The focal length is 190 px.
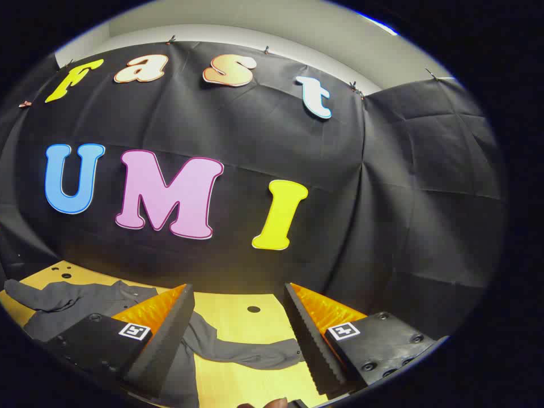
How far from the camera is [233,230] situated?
2.110 feet

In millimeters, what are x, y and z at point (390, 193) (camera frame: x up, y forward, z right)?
(53, 656, 508)

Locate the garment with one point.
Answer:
(74,306)

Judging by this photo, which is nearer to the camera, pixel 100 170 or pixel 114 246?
pixel 100 170

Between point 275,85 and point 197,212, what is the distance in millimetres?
685

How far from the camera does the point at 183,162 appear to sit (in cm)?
53.9

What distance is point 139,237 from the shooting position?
516mm

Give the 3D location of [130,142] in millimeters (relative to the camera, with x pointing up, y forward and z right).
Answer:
(253, 455, -477)

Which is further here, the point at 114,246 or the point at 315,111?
the point at 315,111

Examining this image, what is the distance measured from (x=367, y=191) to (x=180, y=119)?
0.827 m

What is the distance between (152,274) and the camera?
1.885 ft

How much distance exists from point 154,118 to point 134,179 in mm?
262

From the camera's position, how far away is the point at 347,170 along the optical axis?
0.797 m

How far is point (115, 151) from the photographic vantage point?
43.8cm

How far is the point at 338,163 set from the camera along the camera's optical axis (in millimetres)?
776

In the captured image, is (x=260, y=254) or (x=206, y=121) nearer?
(x=206, y=121)

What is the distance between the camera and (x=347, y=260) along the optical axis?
0.733m

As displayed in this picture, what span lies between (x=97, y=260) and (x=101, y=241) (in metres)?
0.123
